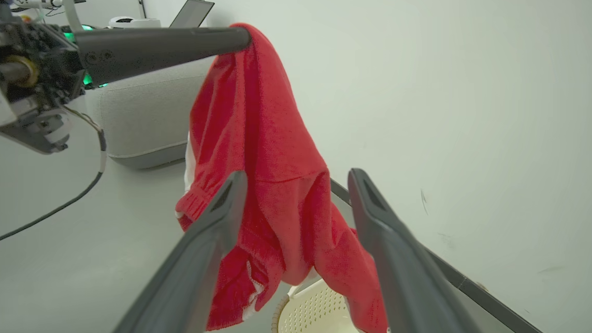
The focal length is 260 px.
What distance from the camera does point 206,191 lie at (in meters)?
0.136

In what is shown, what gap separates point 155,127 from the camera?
0.777m

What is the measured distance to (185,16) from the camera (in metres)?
1.110

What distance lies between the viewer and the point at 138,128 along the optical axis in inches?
29.66

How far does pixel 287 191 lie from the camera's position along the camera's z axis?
13.4 centimetres

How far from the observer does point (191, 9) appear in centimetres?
108.6
